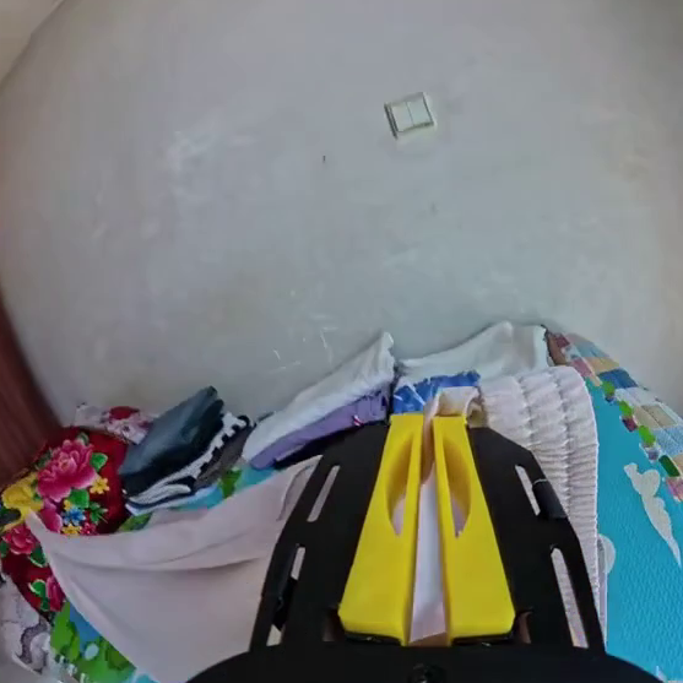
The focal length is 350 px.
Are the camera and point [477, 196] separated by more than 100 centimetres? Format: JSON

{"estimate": false}

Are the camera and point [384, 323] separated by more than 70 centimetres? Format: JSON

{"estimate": true}

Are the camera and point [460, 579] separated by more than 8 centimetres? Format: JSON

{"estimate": false}

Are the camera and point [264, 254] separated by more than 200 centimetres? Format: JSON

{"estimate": false}

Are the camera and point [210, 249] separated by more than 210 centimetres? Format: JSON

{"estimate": false}

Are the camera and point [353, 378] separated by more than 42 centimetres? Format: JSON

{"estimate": true}

